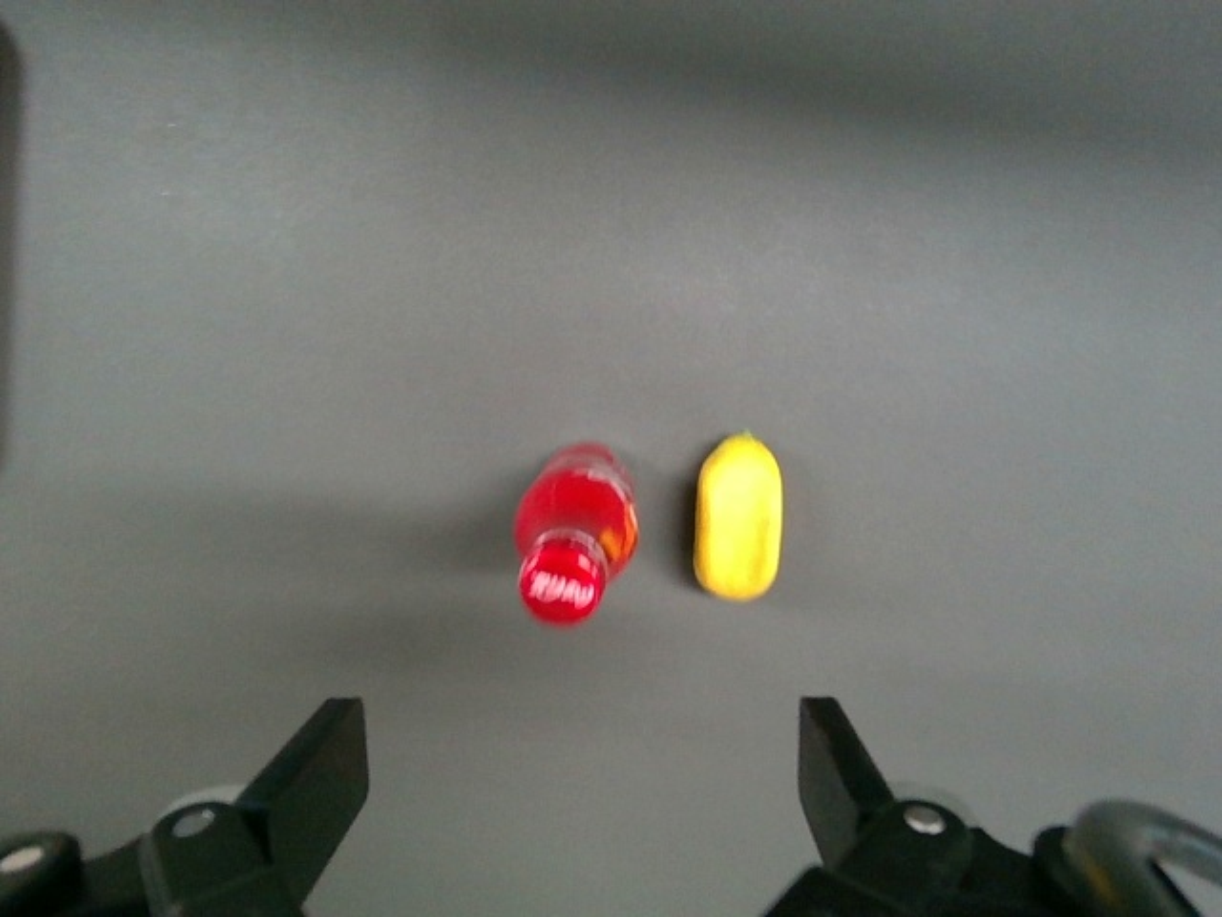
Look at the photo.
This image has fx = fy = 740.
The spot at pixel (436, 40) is 0.0 cm above the tabletop.
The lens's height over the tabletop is 40.7 cm.
